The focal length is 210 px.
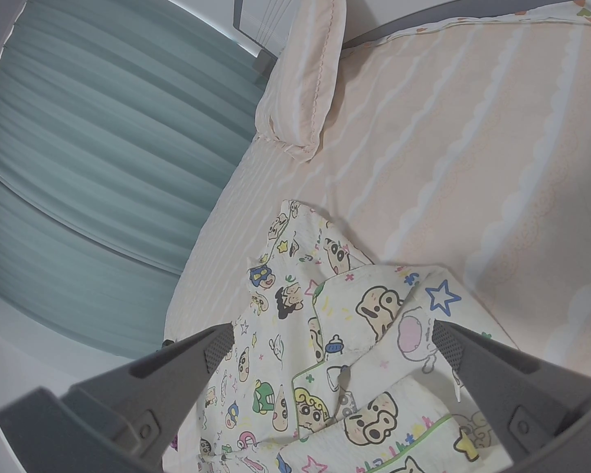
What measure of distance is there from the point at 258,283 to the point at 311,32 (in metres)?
0.50

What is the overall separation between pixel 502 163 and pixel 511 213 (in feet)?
0.15

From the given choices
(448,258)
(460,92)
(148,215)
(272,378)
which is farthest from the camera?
(148,215)

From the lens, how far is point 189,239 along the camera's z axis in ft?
5.43

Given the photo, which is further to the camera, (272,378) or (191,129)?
(191,129)

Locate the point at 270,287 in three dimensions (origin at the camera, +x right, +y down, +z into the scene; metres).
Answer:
(-0.037, 0.075, 0.307)

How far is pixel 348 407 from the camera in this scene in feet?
0.50

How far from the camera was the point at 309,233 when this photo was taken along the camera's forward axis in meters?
0.27

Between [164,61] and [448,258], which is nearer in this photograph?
[448,258]

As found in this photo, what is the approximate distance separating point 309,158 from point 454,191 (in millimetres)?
296

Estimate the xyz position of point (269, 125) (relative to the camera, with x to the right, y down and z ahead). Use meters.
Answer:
(-0.080, -0.316, 0.560)

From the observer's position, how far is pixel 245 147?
1479 mm

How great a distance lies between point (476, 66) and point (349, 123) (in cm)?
22.0

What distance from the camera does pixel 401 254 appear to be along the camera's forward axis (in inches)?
6.90

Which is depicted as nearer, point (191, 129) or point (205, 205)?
point (191, 129)

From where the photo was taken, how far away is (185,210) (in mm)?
1540

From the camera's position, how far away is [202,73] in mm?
1143

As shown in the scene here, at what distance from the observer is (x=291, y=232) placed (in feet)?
1.13

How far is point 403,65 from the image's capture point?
0.26 meters

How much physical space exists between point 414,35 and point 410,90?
0.640ft

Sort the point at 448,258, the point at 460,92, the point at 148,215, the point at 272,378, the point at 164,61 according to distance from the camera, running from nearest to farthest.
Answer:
the point at 448,258
the point at 460,92
the point at 272,378
the point at 164,61
the point at 148,215

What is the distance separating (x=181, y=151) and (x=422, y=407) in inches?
66.03

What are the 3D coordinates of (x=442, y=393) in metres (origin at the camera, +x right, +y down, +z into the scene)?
(0.095, 0.110, 0.103)
